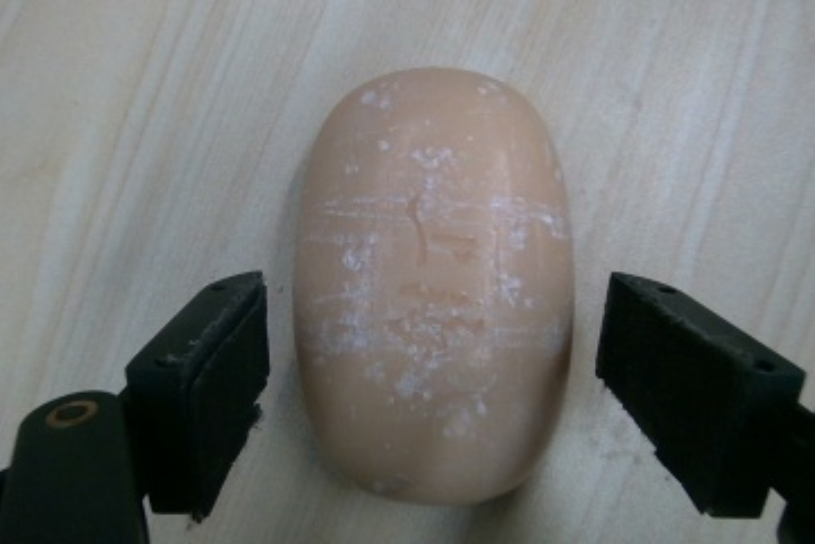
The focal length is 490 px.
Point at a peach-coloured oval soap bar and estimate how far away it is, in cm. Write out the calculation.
Pixel: (433, 282)
Edge pixels: (422, 502), (446, 68)
Apparent span = √((446 − 422)² + (502 − 68)²) = 435 px
Physical span ≈ 9.1 cm
Distance from the camera = focal length × physical span ÷ apparent span = 490 × 9.1 ÷ 435 = 10.3 cm
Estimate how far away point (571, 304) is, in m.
0.102
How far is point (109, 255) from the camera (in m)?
0.124
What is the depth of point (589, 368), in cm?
11.9
